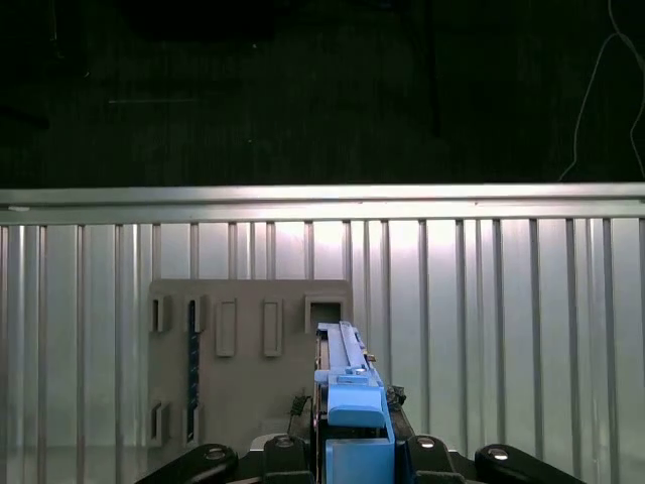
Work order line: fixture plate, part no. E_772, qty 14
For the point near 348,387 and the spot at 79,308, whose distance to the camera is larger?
The spot at 79,308
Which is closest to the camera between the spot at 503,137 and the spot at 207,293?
The spot at 207,293
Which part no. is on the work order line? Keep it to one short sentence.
The part number is E_772.
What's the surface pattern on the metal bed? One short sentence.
It has parallel straight grooves running up and down the picture.
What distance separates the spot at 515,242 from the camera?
42.0 centimeters
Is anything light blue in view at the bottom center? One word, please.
Yes
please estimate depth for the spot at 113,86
121.4 centimeters
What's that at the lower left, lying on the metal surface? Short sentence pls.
It's a flat grey-brown plate with several raised rectangular frames and slots.
